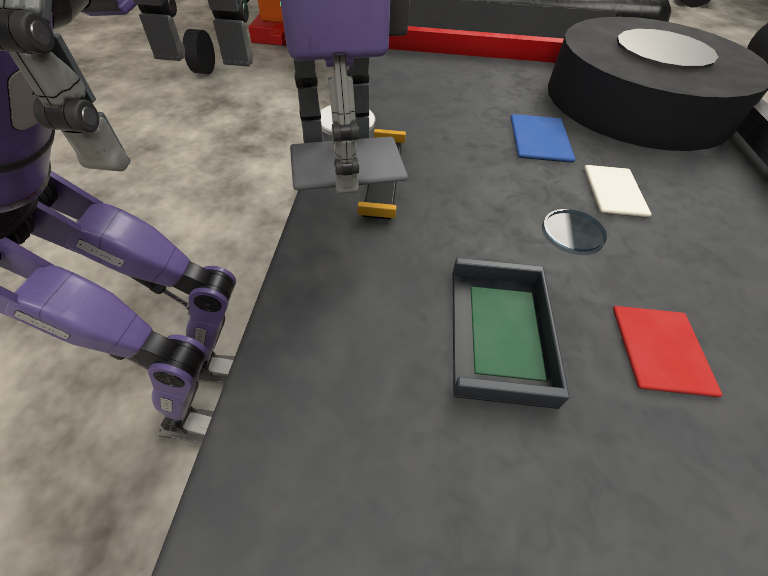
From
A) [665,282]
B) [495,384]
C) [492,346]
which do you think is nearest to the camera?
[495,384]

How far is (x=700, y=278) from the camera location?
0.489 metres

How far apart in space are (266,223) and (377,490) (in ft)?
5.546

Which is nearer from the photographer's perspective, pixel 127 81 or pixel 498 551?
pixel 498 551

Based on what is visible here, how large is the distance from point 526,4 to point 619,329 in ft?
8.340

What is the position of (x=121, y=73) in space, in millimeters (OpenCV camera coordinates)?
(-1792, -1465, 2744)

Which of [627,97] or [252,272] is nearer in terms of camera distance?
[627,97]

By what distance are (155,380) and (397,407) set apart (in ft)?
2.429

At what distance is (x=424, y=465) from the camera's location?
0.341 metres

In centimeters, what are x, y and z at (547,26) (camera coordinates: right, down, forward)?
(95.2, -152.2, 233.9)

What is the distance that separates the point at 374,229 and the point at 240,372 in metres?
0.242

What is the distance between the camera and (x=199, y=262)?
1.695m

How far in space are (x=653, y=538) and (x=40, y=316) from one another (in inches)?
36.69

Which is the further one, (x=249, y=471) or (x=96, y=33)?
(x=96, y=33)

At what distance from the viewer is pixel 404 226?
528mm

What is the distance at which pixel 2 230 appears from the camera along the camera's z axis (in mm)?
711

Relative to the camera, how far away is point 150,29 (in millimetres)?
293

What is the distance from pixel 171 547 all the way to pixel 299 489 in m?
0.098

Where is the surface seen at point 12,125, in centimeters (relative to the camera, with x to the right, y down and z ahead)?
(-49.3, -21.6, 53.3)

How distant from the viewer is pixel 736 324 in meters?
0.447

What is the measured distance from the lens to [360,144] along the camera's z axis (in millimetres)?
455

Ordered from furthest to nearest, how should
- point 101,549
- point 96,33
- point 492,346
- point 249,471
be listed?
point 96,33 → point 101,549 → point 492,346 → point 249,471

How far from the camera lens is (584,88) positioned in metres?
0.682
